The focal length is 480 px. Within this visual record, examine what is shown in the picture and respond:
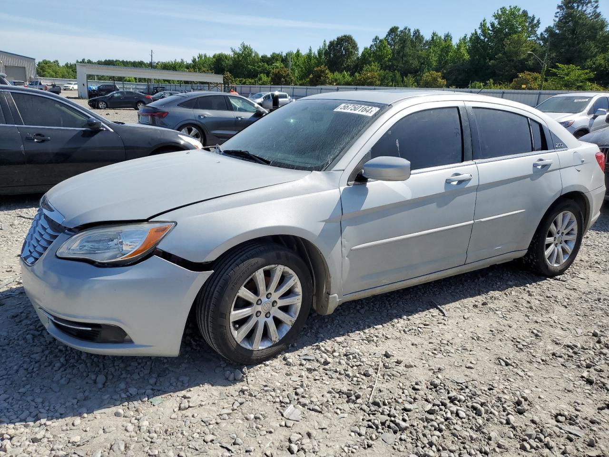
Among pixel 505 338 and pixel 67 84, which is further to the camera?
pixel 67 84

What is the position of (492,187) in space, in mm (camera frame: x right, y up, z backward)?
(1459, 320, -3713)

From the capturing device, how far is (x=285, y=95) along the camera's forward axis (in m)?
27.1

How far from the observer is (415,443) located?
2363mm

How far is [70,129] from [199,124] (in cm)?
615

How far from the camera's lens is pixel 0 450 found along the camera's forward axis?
220 centimetres

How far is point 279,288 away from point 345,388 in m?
0.69

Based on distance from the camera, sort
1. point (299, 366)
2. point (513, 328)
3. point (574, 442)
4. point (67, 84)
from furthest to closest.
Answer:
point (67, 84), point (513, 328), point (299, 366), point (574, 442)

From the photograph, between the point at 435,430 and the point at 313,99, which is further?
the point at 313,99

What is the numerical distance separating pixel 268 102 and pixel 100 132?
8.08 ft

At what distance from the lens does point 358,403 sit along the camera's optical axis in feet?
8.67

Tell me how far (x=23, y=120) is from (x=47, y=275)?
15.0 feet

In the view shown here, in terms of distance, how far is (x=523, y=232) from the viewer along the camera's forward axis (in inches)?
159

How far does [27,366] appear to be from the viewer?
282 cm

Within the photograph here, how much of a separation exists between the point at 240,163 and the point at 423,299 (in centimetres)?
190

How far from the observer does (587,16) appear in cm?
6819

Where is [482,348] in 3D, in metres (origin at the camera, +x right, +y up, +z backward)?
(1.22, -0.82, -3.26)

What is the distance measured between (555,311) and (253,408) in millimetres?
2684

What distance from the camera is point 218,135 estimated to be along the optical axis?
12.7 metres

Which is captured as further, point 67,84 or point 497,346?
point 67,84

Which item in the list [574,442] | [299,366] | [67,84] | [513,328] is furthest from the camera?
[67,84]

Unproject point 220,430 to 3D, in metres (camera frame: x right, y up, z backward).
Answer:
(-0.42, -1.01, -2.40)

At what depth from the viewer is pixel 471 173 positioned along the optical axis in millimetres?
3600
